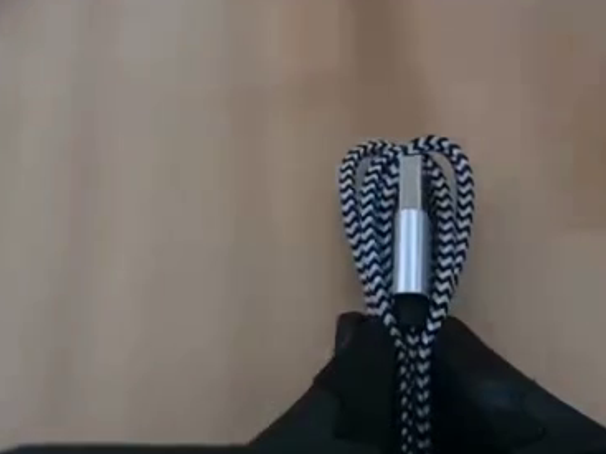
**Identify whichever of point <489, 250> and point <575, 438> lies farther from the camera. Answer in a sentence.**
Point <489, 250> is farther.

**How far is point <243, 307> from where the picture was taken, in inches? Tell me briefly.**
Looks like 4.1 in.

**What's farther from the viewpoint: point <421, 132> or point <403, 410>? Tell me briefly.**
Point <421, 132>.

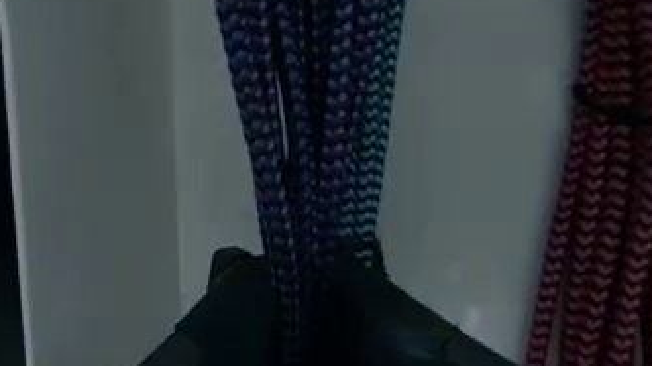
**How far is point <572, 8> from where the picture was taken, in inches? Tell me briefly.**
Looks like 5.1 in.

